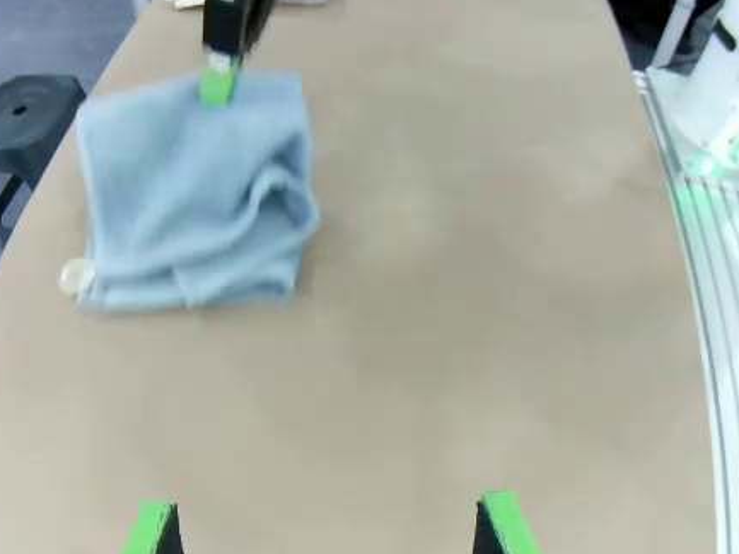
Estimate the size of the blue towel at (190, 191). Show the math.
Physical size ≈ 16.5 cm
Endpoints: (89, 200), (309, 182)
Apparent size = √((309 - 89)² + (200 - 182)²) = 221 px
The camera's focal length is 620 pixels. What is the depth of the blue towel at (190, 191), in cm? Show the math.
Distance = focal length × physical size / apparent size = 620 × 16.5 / 221 = 46.3 cm
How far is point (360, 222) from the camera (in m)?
0.50
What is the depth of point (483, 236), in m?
0.50
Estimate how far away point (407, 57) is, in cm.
61.5
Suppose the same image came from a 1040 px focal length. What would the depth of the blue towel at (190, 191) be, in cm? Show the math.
Distance = focal length × physical size / apparent size = 1040 × 16.5 / 221 = 77.6 cm
